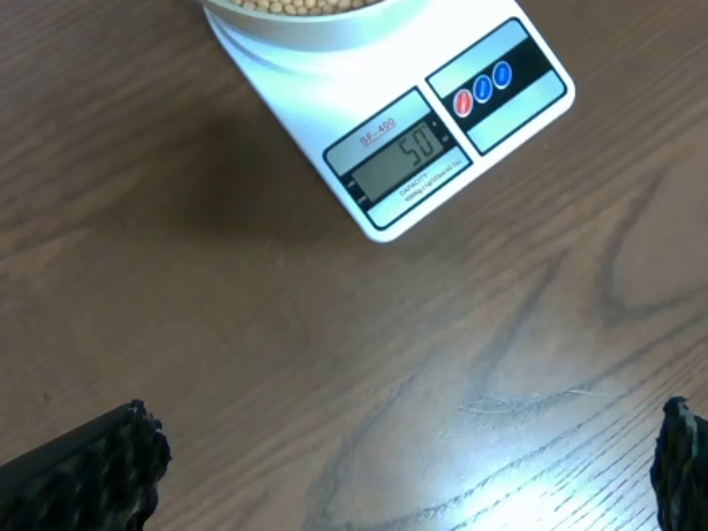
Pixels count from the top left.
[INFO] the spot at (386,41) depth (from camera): 28.2 centimeters.
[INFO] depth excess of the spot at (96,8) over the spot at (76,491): 25.5 centimeters.
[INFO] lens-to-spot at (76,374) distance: 31.3 centimeters.
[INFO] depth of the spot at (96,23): 33.5 centimeters.
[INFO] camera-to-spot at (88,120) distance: 32.9 centimeters.
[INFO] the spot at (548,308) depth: 29.6 centimeters.
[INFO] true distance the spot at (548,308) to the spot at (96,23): 32.2 centimeters.
